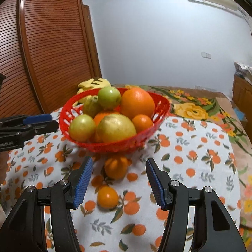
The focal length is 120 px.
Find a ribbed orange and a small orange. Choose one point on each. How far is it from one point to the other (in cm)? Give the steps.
Ribbed orange: at (116, 168), depth ~ 19.2 cm
Small orange: at (107, 197), depth ~ 16.1 cm
Offset across the image ~ 4.2 cm
Depth offset = 19.2 - 16.1 = 3.1 cm
Straight-line distance = sqrt(offset across the image**2 + depth offset**2) = sqrt(4.2**2 + 3.1**2) = 5.2 cm
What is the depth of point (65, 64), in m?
0.869
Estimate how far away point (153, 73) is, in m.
1.863
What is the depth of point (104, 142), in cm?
19.6
